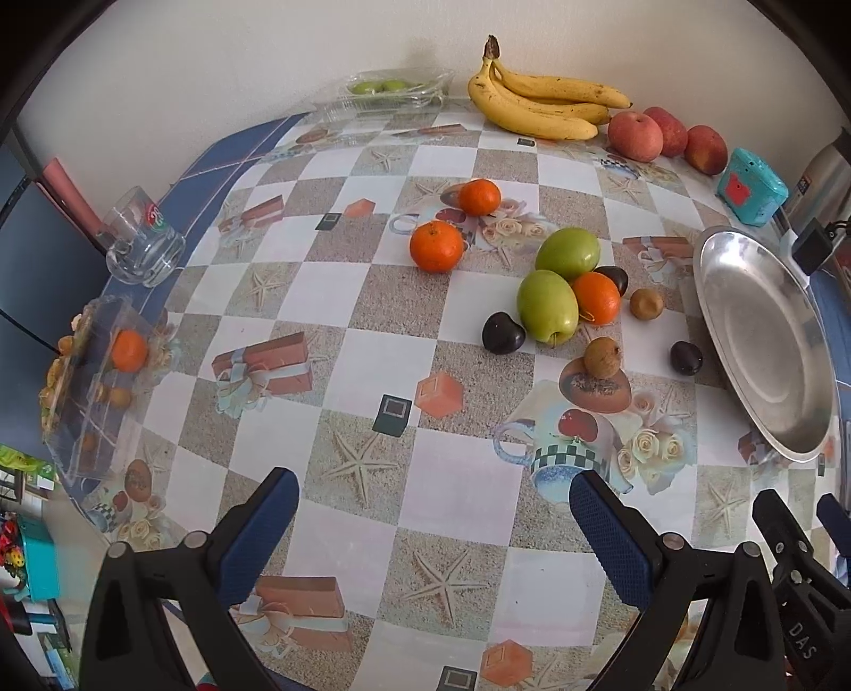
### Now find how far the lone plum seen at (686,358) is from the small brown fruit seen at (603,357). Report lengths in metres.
about 0.074 metres

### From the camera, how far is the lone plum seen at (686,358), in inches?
about 7.0 inches

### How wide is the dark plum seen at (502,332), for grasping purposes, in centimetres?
about 2.7 centimetres

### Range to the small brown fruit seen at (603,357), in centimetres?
about 18.2 centimetres

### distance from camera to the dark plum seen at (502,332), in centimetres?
about 19.8 centimetres

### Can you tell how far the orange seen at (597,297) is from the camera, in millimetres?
about 189 millimetres

